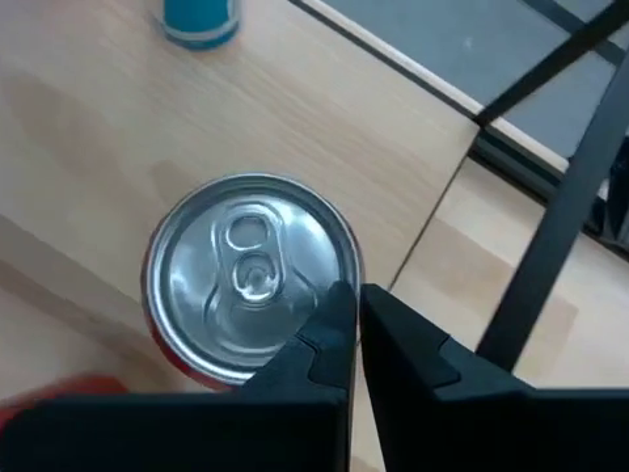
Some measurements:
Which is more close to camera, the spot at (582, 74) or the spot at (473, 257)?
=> The nearer one is the spot at (473, 257).
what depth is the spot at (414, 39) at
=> The depth is 1282 mm.
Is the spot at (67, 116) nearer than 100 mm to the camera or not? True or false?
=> False.
